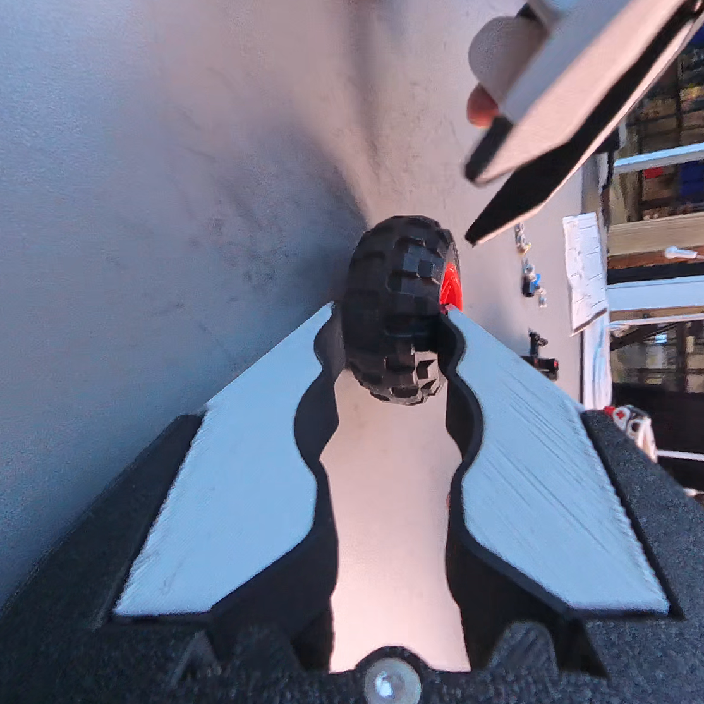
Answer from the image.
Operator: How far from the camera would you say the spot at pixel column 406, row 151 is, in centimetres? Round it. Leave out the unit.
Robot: 20
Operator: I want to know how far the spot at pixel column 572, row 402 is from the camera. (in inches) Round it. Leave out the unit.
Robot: 4
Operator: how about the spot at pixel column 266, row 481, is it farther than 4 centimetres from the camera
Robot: yes
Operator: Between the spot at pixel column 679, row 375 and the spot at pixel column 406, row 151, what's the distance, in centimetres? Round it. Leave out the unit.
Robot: 443
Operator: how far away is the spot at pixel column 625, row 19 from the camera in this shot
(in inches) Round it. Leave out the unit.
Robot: 4
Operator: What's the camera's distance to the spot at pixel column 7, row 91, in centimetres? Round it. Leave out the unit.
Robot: 9
